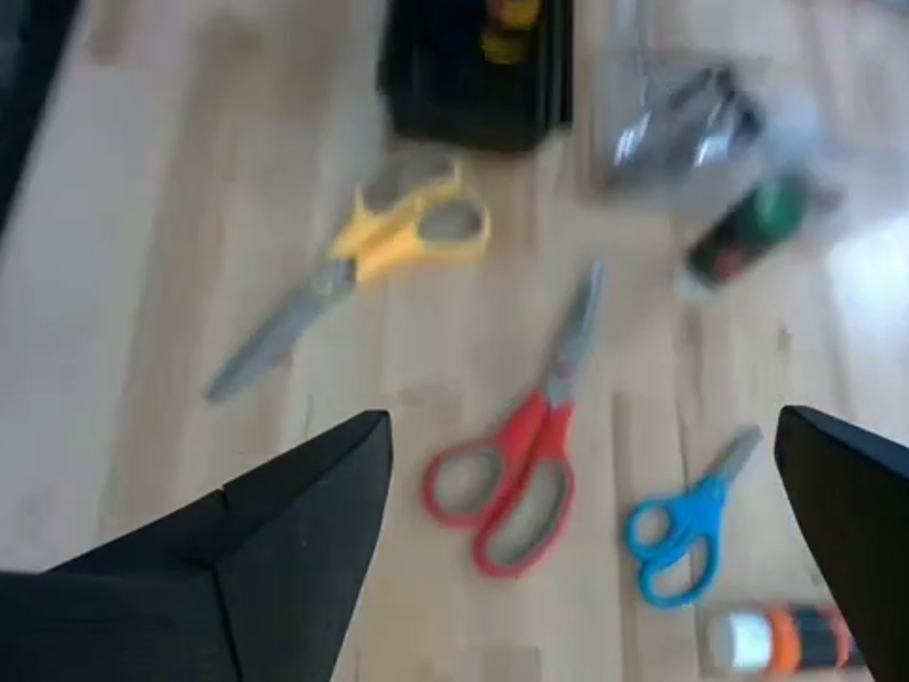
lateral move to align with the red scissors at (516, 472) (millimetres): left 25
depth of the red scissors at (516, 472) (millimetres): 326
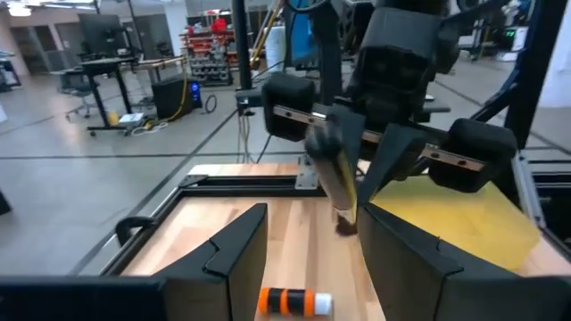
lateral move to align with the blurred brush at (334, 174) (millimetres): right 11
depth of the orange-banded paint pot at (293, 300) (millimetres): 387
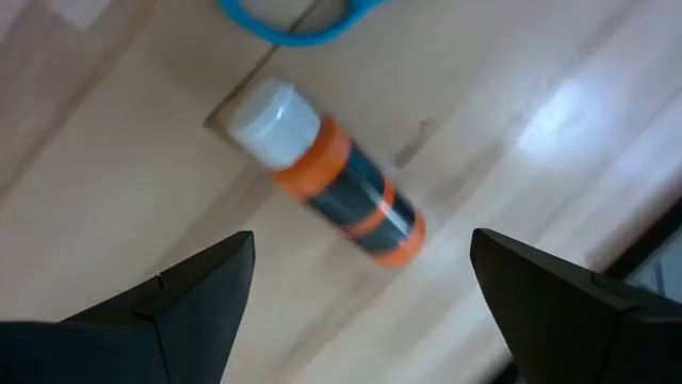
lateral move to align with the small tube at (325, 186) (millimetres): left 16
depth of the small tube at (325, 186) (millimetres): 131
